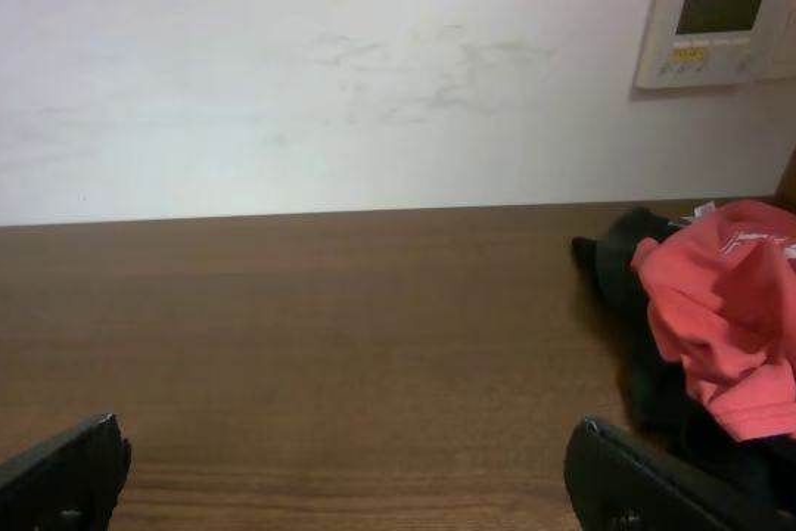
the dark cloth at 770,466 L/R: right
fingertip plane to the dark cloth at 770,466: 4.7 inches
